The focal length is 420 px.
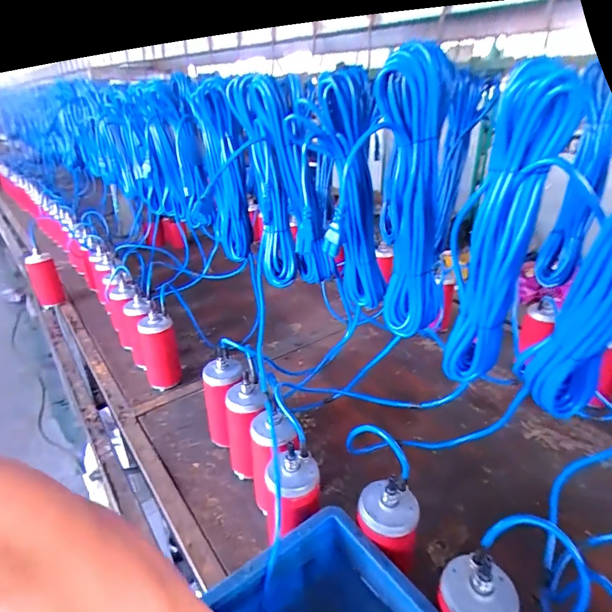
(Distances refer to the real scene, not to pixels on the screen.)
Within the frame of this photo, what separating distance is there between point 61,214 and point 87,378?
0.892 metres

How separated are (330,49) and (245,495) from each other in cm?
85.5

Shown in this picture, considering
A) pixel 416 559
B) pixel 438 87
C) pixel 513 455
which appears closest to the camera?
pixel 438 87

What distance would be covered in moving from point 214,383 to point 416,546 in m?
0.423

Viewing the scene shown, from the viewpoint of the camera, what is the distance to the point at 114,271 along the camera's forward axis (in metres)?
1.143

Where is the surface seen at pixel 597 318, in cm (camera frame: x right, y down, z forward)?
(26.7, 1.2, 38.2)

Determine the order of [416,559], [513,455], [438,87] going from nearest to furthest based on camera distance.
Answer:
1. [438,87]
2. [416,559]
3. [513,455]

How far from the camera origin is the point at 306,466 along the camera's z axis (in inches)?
22.60

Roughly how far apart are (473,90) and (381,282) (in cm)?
38.1

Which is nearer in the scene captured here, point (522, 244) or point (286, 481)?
point (522, 244)

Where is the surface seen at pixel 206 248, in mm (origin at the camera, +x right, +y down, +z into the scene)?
(-365, -213, 1530)

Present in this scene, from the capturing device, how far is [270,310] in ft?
4.268

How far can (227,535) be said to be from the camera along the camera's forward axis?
0.678 meters

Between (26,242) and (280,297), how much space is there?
4.852 feet

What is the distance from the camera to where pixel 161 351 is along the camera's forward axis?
1304 millimetres

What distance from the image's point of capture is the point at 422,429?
856mm

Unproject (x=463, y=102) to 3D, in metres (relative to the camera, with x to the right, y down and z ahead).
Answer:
(0.277, -0.358, 0.735)

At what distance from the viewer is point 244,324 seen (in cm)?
130.6

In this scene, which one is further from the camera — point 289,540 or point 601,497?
point 601,497

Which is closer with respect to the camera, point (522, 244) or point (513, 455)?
point (522, 244)

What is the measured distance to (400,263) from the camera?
0.573 metres

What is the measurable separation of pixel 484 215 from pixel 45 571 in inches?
19.16

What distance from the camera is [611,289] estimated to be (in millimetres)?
365
